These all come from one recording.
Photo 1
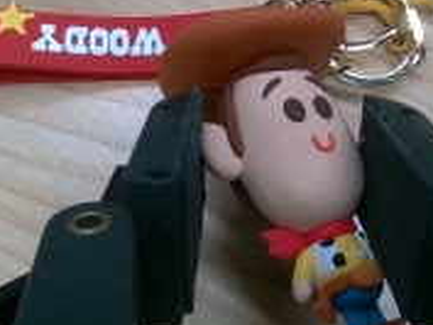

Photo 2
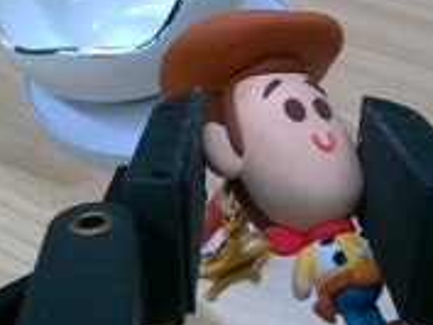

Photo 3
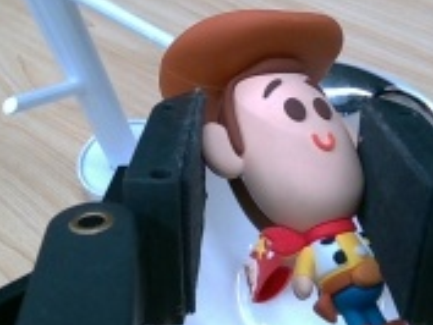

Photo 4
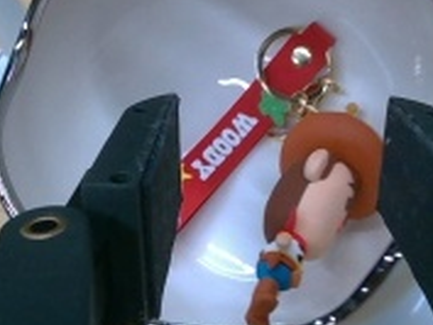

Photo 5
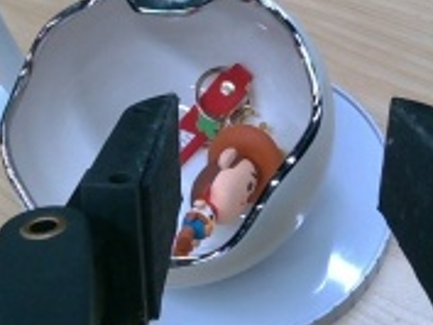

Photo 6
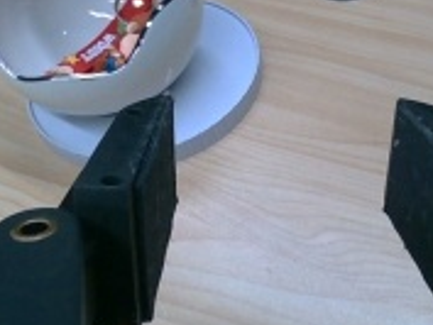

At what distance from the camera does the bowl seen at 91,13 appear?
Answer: As far as I can tell, the bowl seen at 91,13 is 15.0 inches from the camera.
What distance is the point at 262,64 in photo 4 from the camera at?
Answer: The range from the camera to the point at 262,64 in photo 4 is 7.9 inches.
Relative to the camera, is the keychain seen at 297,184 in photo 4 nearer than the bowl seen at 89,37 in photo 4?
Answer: Yes
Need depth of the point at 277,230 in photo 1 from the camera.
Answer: As far as I can tell, the point at 277,230 in photo 1 is 3.5 inches from the camera.
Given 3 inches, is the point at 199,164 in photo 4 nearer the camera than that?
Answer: No
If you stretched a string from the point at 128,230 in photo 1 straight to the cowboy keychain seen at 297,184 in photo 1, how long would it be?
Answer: The cowboy keychain seen at 297,184 in photo 1 lies at a distance from the point at 128,230 in photo 1 of about 1.1 inches.
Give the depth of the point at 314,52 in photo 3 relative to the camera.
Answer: Looking through the camera, the point at 314,52 in photo 3 is about 4.2 inches away.
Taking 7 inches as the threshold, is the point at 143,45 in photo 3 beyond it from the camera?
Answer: Yes
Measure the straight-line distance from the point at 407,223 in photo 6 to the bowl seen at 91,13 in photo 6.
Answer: The distance of the point at 407,223 in photo 6 from the bowl seen at 91,13 in photo 6 is about 13.1 inches.
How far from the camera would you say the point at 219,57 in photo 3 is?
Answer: The camera is separated from the point at 219,57 in photo 3 by 4.0 inches.
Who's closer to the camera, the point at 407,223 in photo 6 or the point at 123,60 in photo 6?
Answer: Comparing the point at 407,223 in photo 6 with the point at 123,60 in photo 6, the nearer to the camera is the point at 407,223 in photo 6.
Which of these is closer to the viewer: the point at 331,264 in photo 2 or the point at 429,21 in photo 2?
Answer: Of the point at 331,264 in photo 2 and the point at 429,21 in photo 2, the one in front from the camera's view is the point at 331,264 in photo 2.
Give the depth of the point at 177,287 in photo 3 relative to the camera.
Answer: The depth of the point at 177,287 in photo 3 is 3.1 inches.
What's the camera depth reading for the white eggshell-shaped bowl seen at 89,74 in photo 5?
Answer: The z-distance from the camera to the white eggshell-shaped bowl seen at 89,74 in photo 5 is 10.2 inches.
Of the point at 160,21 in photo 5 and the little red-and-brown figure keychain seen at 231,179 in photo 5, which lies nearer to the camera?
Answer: In the comparison between the point at 160,21 in photo 5 and the little red-and-brown figure keychain seen at 231,179 in photo 5, the closer to the camera is the little red-and-brown figure keychain seen at 231,179 in photo 5.
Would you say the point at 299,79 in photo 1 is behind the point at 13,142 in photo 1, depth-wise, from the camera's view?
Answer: No
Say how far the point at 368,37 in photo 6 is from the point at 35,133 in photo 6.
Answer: Measured in 3D, the distance from the point at 368,37 in photo 6 to the point at 35,133 in photo 6 is 9.7 inches.
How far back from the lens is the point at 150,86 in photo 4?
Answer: The point at 150,86 in photo 4 appears at a camera distance of 7.9 inches.
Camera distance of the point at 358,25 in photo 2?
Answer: Along the camera's viewing axis, the point at 358,25 in photo 2 is 13.1 inches out.
